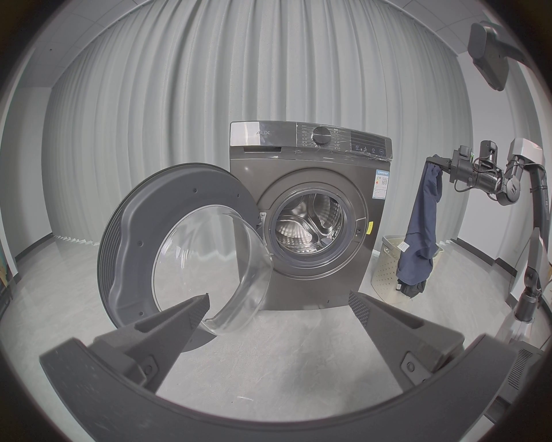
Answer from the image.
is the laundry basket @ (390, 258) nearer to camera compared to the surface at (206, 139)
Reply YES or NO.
YES

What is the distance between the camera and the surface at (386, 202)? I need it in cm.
Its depth is about 110.1 cm.

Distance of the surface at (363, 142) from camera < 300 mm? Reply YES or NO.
NO

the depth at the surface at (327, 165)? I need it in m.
Close to 0.470 m.

